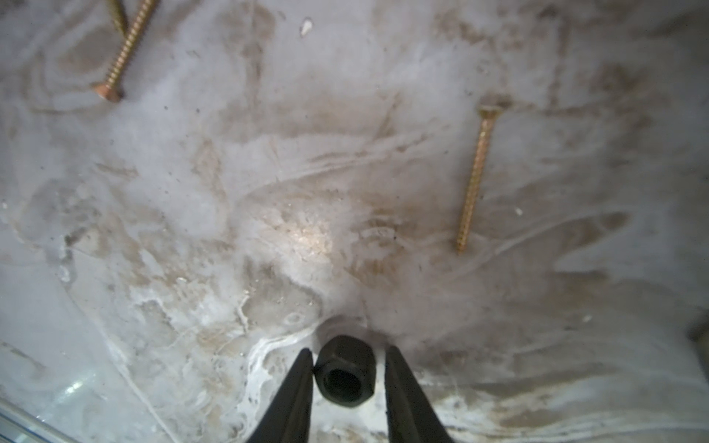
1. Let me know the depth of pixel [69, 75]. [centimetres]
The depth is 8.5 centimetres.
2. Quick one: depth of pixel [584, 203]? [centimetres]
Looks like 6.8 centimetres.
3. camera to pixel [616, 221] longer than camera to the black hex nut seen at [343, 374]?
no
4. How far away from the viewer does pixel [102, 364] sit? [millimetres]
135 millimetres or so.
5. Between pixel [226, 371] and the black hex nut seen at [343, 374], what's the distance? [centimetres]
Around 6.2 centimetres.
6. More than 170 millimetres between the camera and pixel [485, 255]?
no
